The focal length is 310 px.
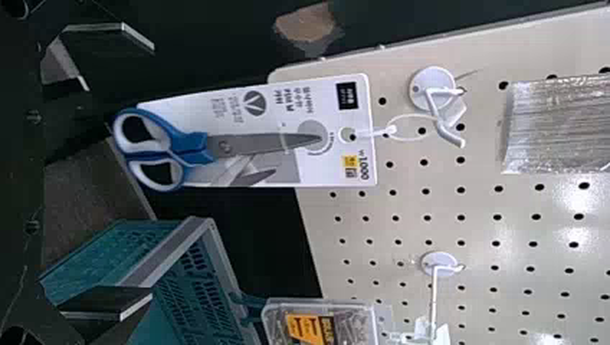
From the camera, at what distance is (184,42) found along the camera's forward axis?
32.5 cm

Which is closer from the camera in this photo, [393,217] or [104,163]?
[393,217]

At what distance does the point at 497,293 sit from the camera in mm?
307

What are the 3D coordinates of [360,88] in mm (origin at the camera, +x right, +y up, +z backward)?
(31, 47, -177)

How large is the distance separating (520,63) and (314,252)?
0.845ft

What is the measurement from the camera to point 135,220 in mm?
405

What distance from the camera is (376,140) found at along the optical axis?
0.894 ft

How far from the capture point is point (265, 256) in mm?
427

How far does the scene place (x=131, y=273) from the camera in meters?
0.296

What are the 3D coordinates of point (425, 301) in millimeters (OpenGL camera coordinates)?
(131, -142, -338)

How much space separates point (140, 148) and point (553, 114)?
26.7cm

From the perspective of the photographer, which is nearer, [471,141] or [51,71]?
[471,141]

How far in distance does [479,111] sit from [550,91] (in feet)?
0.339

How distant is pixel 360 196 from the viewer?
0.303 meters

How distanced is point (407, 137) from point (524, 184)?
0.331ft

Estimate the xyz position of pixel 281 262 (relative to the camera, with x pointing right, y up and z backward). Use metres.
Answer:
(-0.033, -0.124, -0.422)

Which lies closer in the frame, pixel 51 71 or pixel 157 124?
pixel 157 124

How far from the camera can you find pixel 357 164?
200 millimetres

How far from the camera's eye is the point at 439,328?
13.75 inches

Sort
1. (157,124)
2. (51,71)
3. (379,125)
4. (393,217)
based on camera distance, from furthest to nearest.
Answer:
(51,71), (393,217), (379,125), (157,124)

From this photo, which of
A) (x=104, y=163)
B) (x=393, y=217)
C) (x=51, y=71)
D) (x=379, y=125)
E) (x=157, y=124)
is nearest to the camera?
(x=157, y=124)

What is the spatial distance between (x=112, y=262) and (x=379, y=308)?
301 millimetres

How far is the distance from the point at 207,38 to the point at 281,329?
293 mm
